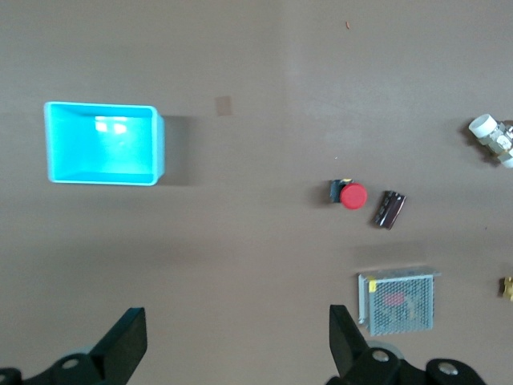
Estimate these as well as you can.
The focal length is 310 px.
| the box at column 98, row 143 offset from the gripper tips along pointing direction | 335 mm |
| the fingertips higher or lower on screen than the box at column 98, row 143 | lower |
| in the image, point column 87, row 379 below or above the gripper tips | below |
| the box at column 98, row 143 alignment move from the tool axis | left 243 mm; up 116 mm |
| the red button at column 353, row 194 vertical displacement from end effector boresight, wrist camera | up 40 mm |
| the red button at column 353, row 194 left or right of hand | right |
